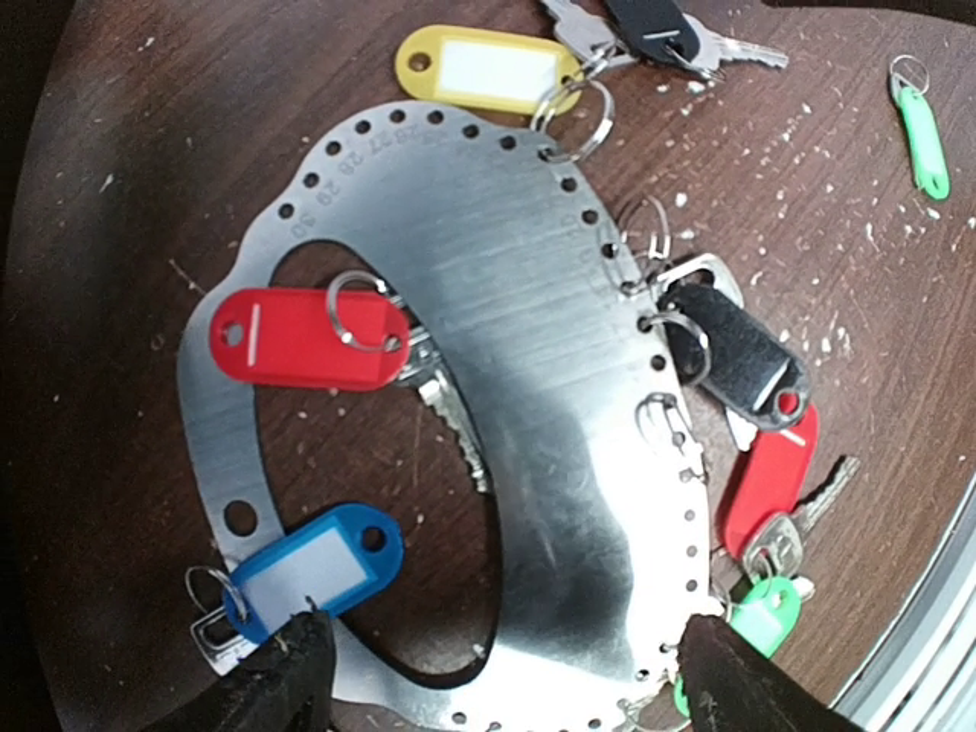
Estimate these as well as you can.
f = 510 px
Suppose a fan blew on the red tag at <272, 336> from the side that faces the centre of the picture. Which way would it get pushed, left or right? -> Left.
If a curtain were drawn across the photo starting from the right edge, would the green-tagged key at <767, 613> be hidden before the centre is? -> Yes.
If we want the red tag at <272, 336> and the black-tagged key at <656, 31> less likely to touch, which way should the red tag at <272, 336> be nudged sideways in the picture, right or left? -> Left.
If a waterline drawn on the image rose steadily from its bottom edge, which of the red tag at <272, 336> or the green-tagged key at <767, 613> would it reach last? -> The red tag.
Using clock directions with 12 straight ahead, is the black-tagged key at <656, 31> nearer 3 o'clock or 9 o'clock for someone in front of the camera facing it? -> 9 o'clock.
